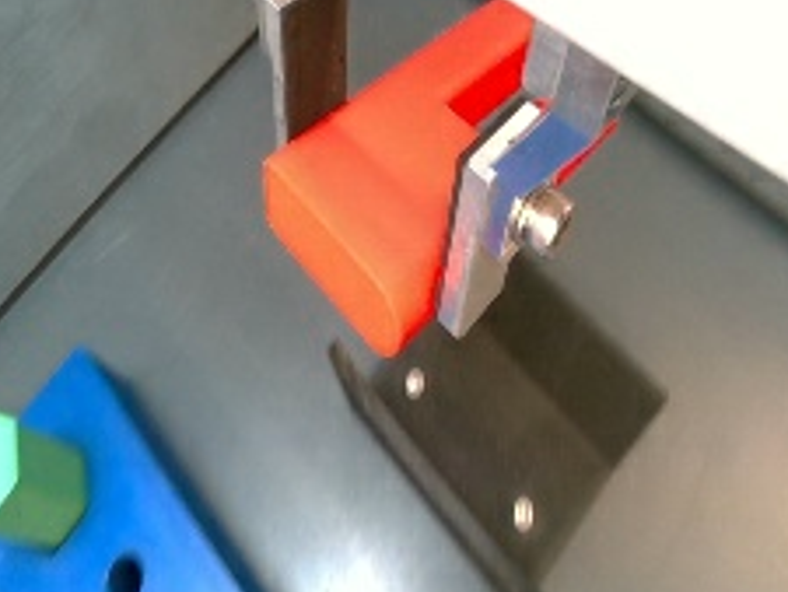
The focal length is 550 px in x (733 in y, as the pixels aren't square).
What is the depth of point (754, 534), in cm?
26.7
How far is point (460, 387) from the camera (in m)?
0.304
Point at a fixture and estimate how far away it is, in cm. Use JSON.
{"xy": [513, 408], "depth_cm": 29.6}
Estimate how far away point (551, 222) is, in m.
0.107
